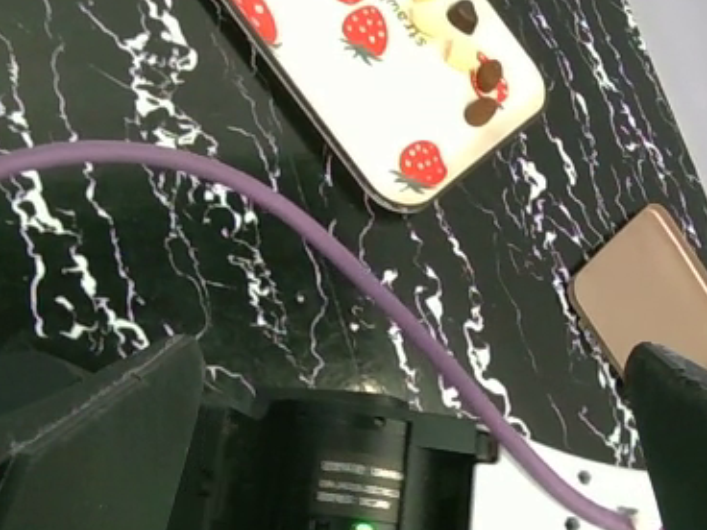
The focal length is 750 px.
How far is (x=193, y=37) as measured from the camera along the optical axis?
1.992ft

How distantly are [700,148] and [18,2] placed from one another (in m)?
0.726

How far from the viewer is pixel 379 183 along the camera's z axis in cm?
63.9

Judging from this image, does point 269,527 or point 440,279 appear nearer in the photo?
point 269,527

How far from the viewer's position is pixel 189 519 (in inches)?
9.17

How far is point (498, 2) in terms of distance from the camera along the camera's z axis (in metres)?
0.781

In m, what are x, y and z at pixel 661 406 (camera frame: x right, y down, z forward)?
(0.054, 0.025, 0.126)

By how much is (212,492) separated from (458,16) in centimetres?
60.6

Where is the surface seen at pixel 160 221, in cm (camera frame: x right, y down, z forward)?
(-13.7, -3.1, 55.3)

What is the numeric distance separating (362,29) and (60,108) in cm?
27.5

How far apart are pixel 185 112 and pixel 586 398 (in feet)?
1.422

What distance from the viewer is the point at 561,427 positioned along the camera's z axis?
662 millimetres

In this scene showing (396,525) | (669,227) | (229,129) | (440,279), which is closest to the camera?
(396,525)

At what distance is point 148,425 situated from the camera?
0.408 ft

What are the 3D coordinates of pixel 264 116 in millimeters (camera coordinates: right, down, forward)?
(-71, -121, 616)

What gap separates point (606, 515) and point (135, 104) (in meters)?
0.452

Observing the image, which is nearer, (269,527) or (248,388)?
(269,527)

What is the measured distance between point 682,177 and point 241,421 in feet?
2.398

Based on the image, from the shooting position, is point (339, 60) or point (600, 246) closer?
point (339, 60)

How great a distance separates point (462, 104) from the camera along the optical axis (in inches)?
27.96

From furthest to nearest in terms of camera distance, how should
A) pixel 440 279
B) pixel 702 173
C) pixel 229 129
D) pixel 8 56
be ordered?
pixel 702 173
pixel 440 279
pixel 229 129
pixel 8 56

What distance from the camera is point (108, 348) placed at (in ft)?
1.686

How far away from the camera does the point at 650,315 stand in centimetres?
74.7
